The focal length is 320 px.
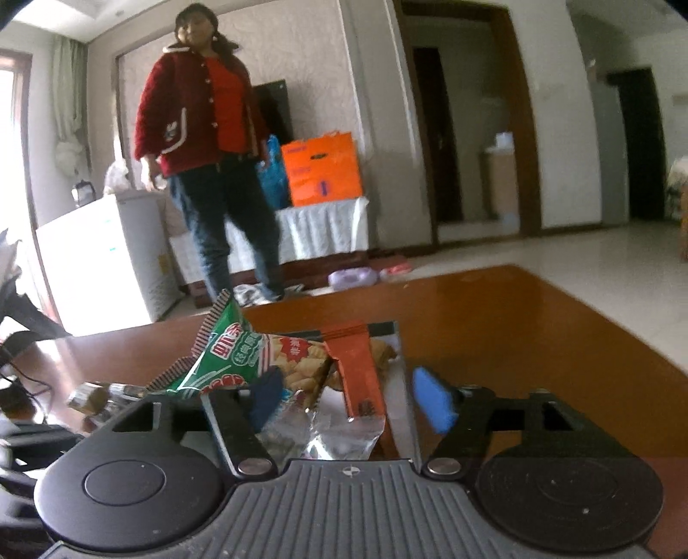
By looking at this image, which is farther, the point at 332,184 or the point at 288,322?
the point at 332,184

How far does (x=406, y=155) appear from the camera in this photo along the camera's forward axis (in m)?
2.022

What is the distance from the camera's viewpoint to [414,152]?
201.8 centimetres

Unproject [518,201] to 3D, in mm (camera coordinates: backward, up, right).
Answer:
(-2404, 812, 1444)

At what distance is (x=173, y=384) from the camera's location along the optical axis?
20.5 centimetres

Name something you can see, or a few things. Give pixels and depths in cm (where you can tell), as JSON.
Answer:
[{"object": "crinkled clear packet", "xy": [340, 434]}, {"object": "orange pack", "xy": [357, 370], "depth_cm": 19.9}]

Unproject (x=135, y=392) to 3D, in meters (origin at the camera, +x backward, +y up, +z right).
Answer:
(-0.266, -0.097, -0.218)

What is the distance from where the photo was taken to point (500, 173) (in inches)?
110.23

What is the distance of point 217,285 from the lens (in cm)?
129.8

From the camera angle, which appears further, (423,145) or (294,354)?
(423,145)

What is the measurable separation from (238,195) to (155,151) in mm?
431

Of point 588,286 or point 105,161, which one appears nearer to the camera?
point 588,286

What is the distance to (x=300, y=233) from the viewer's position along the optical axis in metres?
1.782

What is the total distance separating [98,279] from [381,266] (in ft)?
5.889

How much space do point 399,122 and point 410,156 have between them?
0.830ft

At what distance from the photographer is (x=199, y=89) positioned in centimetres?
94.1

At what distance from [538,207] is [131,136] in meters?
3.223

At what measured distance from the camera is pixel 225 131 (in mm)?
1088
